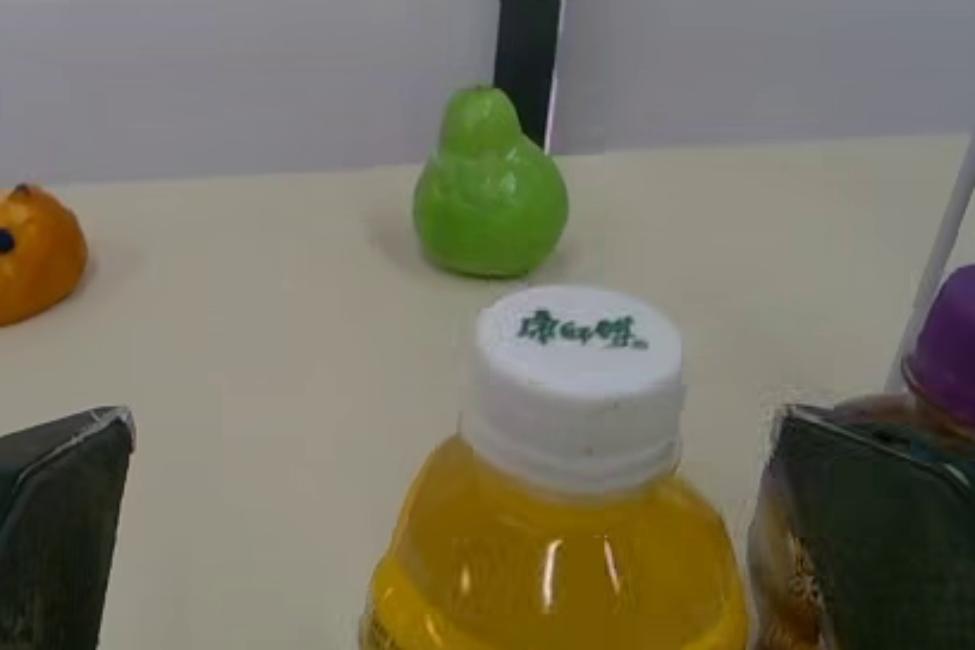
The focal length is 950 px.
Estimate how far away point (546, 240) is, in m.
0.450
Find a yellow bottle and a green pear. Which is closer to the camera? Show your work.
Yellow bottle: pixel (555, 636), depth ≈ 12.3 cm
Green pear: pixel (488, 192), depth ≈ 43.3 cm
Depths: 12.3 < 43.3
Closer: yellow bottle
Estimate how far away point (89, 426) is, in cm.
9.2
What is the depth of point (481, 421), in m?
0.126
